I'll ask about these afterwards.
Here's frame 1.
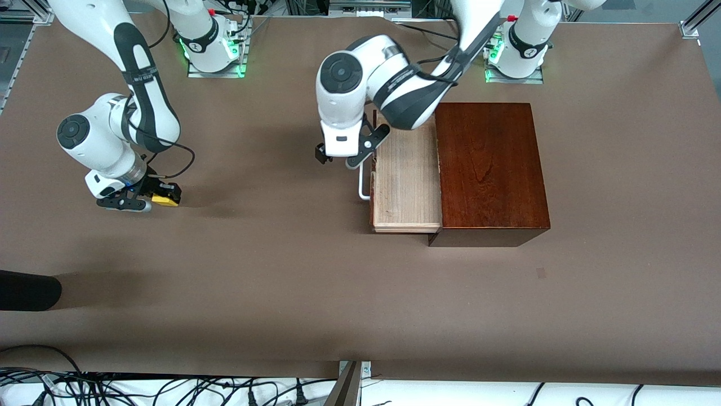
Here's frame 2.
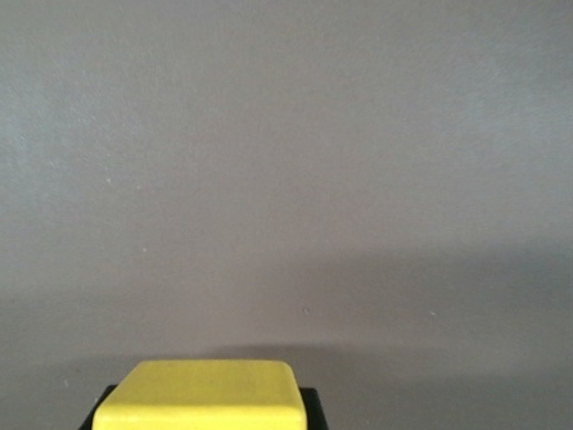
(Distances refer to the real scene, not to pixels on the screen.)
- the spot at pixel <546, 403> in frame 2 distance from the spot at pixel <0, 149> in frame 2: 9.7in
